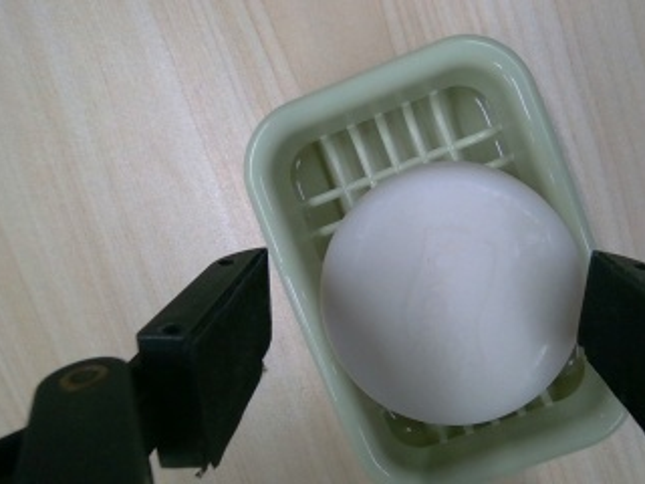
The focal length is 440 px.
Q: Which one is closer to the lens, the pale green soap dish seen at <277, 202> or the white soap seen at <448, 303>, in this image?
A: white soap
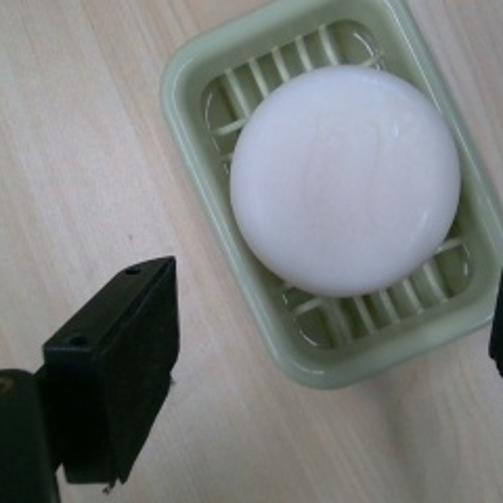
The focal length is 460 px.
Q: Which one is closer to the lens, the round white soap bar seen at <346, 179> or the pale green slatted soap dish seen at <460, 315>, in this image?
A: round white soap bar
